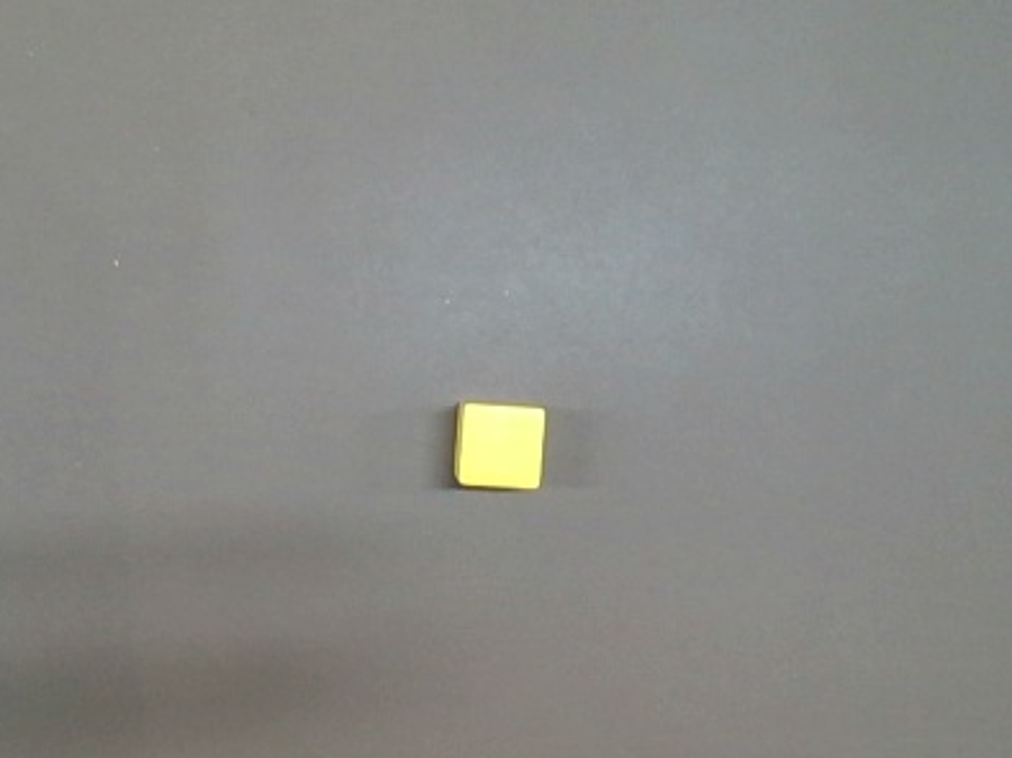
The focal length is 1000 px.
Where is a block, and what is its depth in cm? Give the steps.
Location: (499, 438)
Opposite edges: (455, 447), (543, 447)
Size in the image = 543 - 455 = 88 px
Actual size ≈ 5.4 cm
Depth = focal length * actual size / size in the image = 1000 * 5.4 / 88 = 61.4 cm
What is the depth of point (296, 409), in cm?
65.7
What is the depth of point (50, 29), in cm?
62.5
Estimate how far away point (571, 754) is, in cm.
68.8
